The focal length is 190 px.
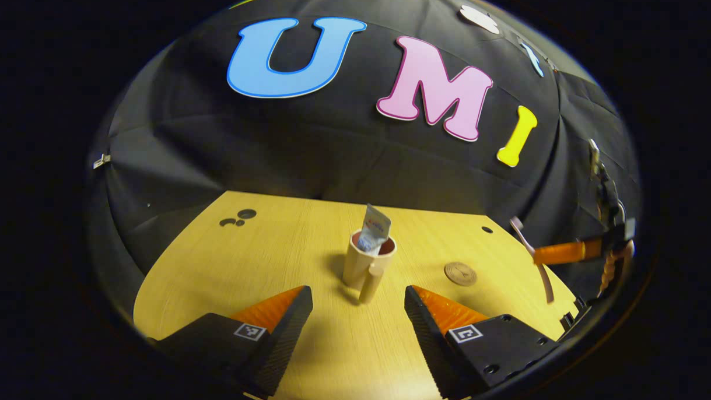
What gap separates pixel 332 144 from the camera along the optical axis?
471 mm

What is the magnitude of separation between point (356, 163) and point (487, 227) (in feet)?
1.944

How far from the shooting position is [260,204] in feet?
1.641

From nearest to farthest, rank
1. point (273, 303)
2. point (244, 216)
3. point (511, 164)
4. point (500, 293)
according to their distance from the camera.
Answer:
point (273, 303) → point (500, 293) → point (244, 216) → point (511, 164)

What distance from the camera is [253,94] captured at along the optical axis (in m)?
0.337

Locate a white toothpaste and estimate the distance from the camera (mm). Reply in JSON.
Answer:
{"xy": [374, 228], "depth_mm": 251}

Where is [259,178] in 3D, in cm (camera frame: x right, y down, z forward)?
(-29.1, -7.8, 51.4)

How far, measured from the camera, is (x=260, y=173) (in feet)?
1.650

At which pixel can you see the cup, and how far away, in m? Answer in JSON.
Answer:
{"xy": [364, 263], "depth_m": 0.258}

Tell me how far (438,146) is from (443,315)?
0.525 meters

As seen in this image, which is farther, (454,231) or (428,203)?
(428,203)

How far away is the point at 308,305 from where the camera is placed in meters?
0.126

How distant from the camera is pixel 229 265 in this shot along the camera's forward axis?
27.0 centimetres

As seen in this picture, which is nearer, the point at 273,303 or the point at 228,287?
the point at 273,303

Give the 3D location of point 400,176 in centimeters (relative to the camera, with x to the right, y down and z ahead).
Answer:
(13.7, -8.1, 55.5)

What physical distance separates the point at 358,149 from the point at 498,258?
0.561 metres

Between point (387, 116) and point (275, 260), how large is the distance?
0.456 metres

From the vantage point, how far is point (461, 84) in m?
0.377

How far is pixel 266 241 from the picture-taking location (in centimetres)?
36.1
